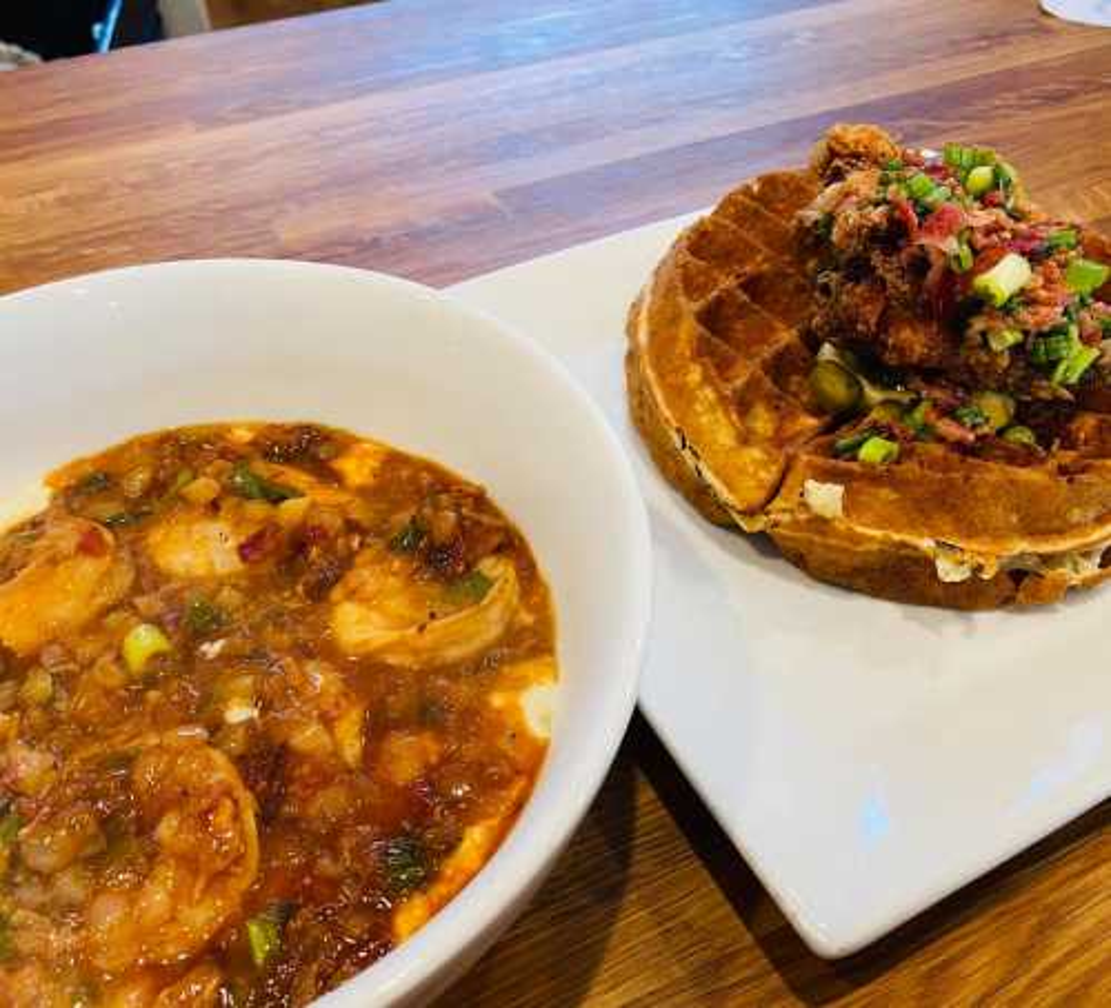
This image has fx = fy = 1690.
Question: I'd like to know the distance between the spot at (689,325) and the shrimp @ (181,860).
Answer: 25.5 cm

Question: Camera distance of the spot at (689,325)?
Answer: 54.3 cm

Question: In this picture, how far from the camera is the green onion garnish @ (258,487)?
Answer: 45.3 cm

